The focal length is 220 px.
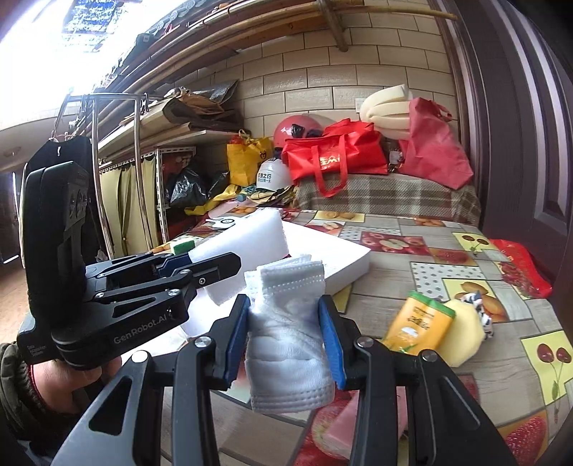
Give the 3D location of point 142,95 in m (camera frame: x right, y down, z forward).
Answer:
(-0.662, -0.691, 0.700)

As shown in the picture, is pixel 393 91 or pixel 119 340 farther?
pixel 393 91

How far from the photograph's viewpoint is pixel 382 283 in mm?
320

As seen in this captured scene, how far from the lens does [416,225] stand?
550 mm

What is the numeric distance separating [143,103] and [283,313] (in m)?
1.161

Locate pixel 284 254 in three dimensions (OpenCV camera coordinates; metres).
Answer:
(0.001, 0.011, 0.203)

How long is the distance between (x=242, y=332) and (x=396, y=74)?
128.3cm

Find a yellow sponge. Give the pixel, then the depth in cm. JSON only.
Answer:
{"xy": [462, 333], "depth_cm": 14.1}

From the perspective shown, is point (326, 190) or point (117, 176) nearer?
point (326, 190)

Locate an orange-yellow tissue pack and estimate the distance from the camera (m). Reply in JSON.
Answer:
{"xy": [417, 322], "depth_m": 0.162}

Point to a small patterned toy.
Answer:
[480, 312]

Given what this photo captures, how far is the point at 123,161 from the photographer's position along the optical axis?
112.1 cm

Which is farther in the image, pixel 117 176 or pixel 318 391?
pixel 117 176

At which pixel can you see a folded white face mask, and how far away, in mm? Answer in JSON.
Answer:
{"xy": [286, 333], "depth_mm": 100}

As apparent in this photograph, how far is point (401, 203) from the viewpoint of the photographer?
70.7cm

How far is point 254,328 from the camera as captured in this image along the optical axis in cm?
10.3

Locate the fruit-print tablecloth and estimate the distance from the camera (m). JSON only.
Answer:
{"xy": [411, 251], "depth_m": 0.413}

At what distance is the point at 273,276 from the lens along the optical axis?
4.35 inches

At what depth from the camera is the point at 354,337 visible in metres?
0.080

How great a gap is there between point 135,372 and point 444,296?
0.364 m

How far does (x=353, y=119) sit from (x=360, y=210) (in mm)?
542

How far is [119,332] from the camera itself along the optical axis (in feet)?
0.257

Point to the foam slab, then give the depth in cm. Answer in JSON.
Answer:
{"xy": [243, 233], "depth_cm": 18.2}
